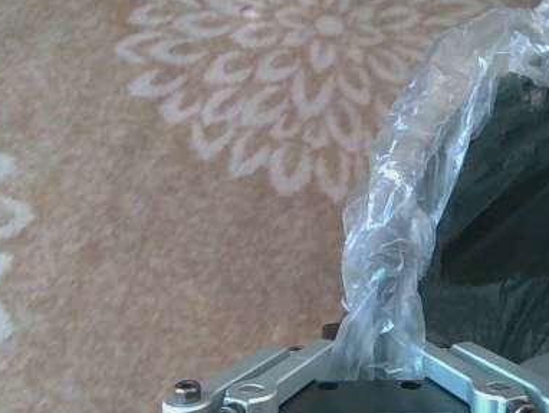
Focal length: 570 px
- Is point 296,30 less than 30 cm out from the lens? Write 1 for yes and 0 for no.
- 0
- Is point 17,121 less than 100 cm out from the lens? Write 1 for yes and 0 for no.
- 1
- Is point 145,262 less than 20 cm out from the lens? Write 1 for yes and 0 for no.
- 0
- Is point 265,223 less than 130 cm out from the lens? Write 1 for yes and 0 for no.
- 1
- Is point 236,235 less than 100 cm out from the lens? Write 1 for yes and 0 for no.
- 1
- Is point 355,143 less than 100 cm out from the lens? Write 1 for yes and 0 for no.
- 1
